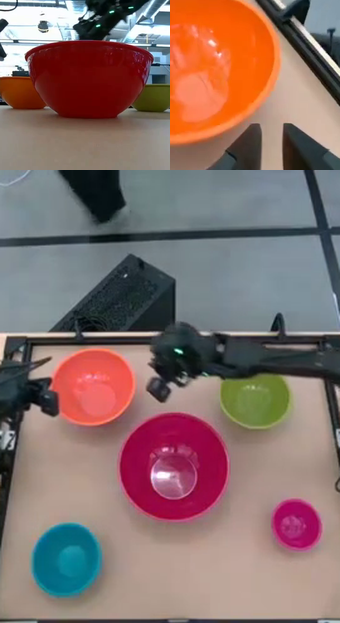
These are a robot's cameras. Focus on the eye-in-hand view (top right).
please estimate depth for the orange bowl @ x=180, y=67
Answer in a sentence.
The z-distance from the camera to the orange bowl @ x=180, y=67 is 34.9 cm.

please estimate depth for the spot at pixel x=227, y=135
Answer in a sentence.
The spot at pixel x=227, y=135 lies at roughly 31.2 cm from the camera.

please estimate depth for the spot at pixel x=229, y=154
Answer in a sentence.
The camera is separated from the spot at pixel x=229, y=154 by 7.1 cm.

